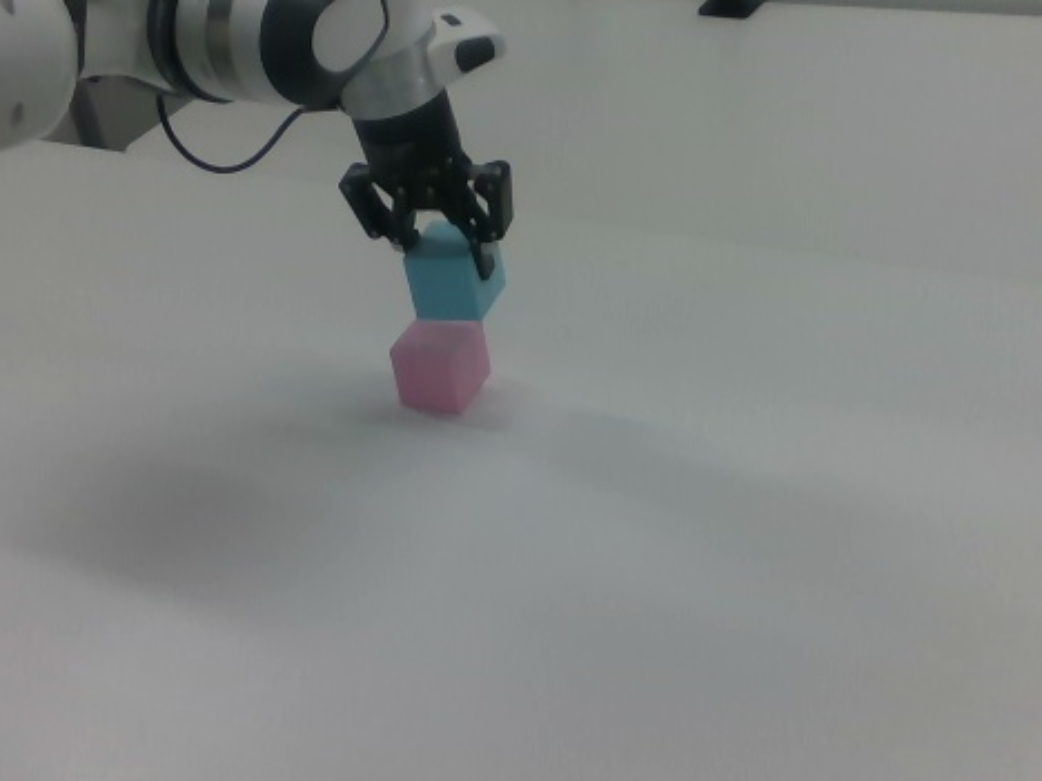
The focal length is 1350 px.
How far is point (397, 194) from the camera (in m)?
1.053
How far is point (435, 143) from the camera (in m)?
1.008
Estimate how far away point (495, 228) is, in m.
1.056
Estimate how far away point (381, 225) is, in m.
1.099
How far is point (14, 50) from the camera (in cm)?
66.3
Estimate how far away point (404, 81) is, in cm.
96.2
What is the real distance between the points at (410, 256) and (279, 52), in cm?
29.4
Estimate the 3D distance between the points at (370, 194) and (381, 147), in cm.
9.5
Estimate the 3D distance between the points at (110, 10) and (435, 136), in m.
0.251
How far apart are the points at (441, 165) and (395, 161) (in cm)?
4.1
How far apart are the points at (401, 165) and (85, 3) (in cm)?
25.9
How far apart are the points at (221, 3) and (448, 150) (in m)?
0.225
